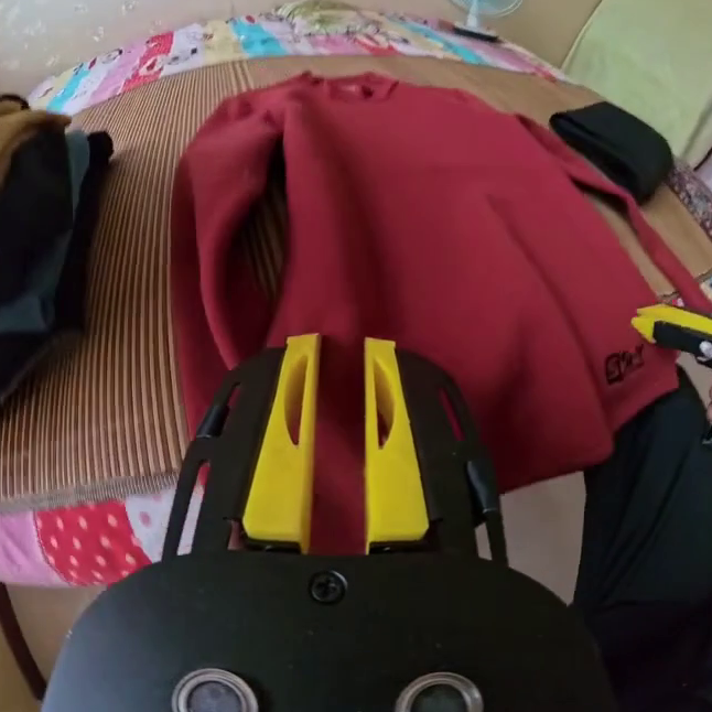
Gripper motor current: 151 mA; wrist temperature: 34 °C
Q: Estimate how far from the lens pixel [162, 163] is.
A: It's roughly 28.0 centimeters from the lens.
Q: Depth estimate for pixel [180, 142], please.
A: 29.6 centimeters or so.
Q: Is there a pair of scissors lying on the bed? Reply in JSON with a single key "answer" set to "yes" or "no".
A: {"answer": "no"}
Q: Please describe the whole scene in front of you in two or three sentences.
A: A red sweatshirt is spread out on a brown striped mat, which lies over colourful patterned bedding. Folded dark clothes are stacked on the left, and another black folded item sits at the upper right. My black gripper with yellow fingers is in the foreground, and a second yellow-tipped gripper reaches in from the right.
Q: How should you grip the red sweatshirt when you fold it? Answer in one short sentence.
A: Pinch the fabric gently near an edge or cuff and move slowly so it doesn't bunch up.
Q: Is the striped straw mat near [107, 357] more remote from the camera than pixel [163, 200]? Return a boolean.
A: False
Q: If I'm looking through this camera, how far away is pixel [94, 279]?
A: I'd estimate 21.7 centimeters.
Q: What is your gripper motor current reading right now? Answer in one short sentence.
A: My gripper motor current is 151 mA.
